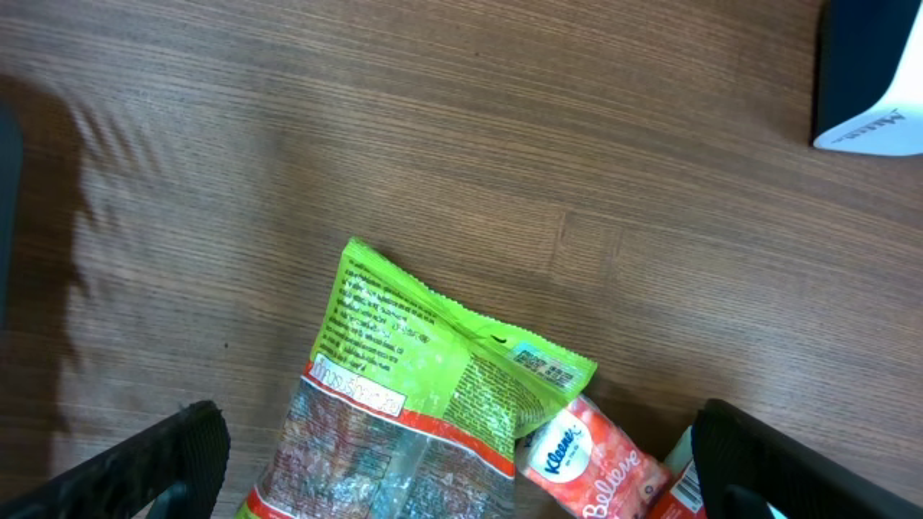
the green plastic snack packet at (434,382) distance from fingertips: 5.1 in
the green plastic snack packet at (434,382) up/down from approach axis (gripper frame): down 3.1 in
